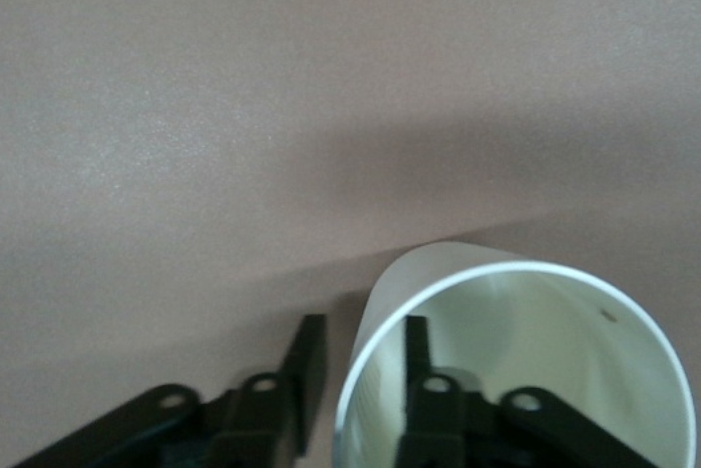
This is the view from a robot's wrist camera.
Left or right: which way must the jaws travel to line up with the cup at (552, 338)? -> right
